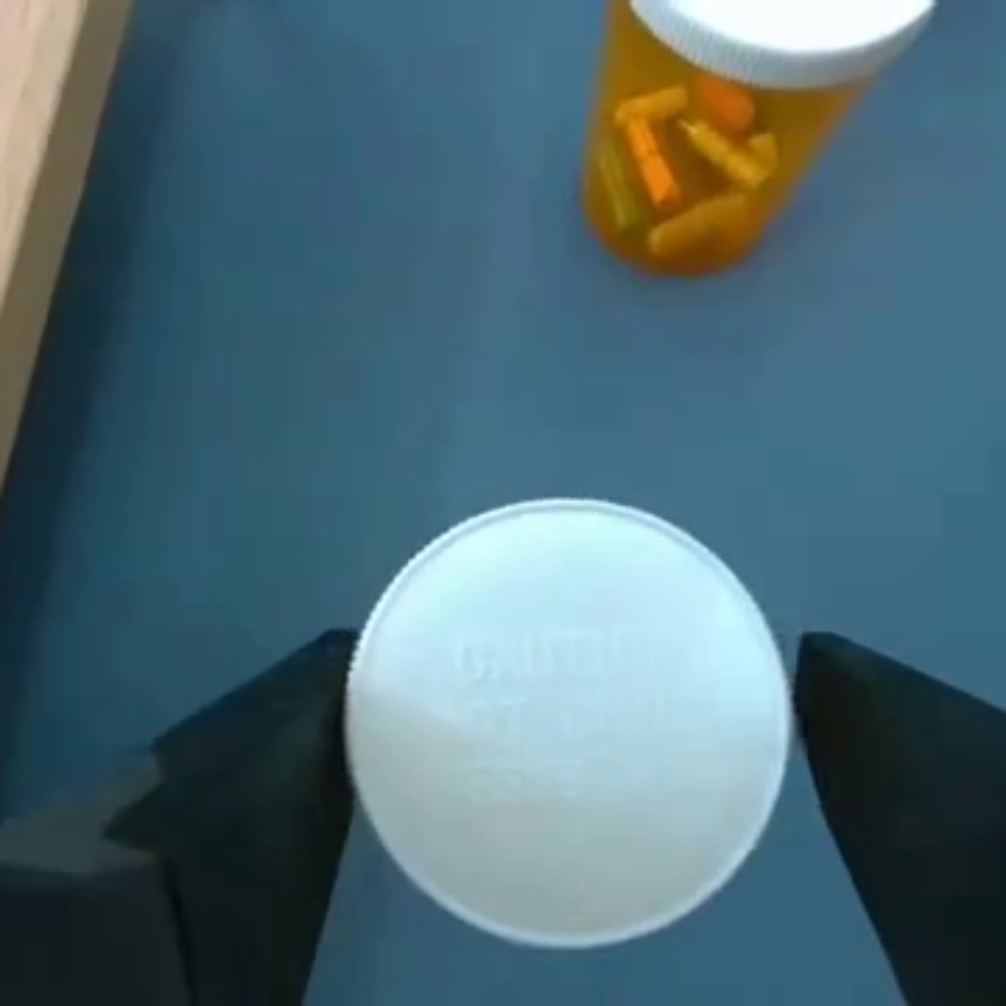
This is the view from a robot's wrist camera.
**Question:** If the orange medicine bottle at 764,101 gets picked up only if it is not closer to the camera than the small white cap at 571,708, does the orange medicine bottle at 764,101 get picked up?
**Answer:** yes

**Question:** Does nudging the orange medicine bottle at 764,101 toward the left edge of the picture mean closing in on the small white cap at 571,708 sideways?
**Answer:** yes

**Question:** Someone behind the camera is looking at the orange medicine bottle at 764,101. Which way should they turn their head to see the small white cap at 571,708, right or left?
**Answer:** left

